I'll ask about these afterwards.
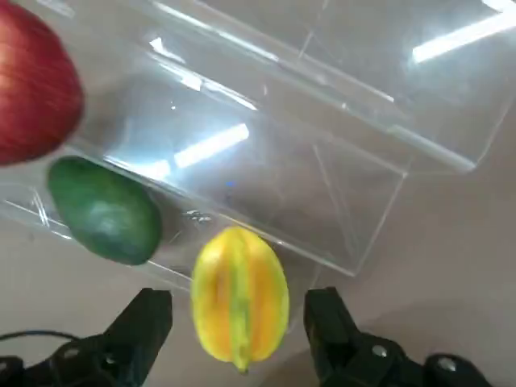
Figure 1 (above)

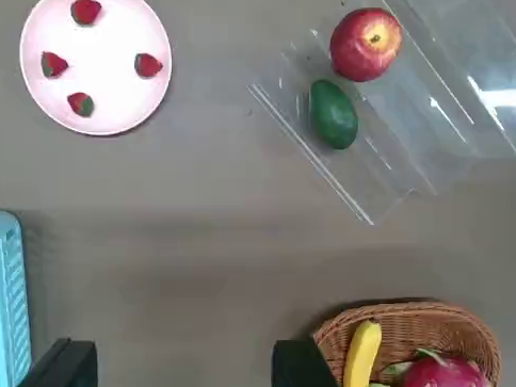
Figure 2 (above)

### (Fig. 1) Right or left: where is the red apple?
left

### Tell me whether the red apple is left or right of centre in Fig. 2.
right

